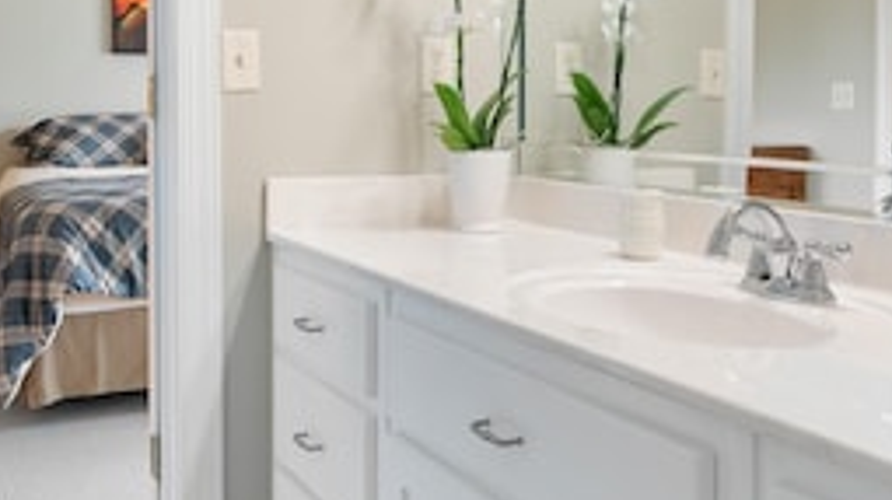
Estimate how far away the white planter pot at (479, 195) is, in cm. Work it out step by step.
Endpoints: (479, 150), (479, 232)
Real size ≈ 16.6 cm
Size in the image = 232 - 150 = 82 px
Focal length ≈ 1030 px
Depth = focal length × real size / size in the image = 1030 × 16.6 / 82 = 208.5 cm
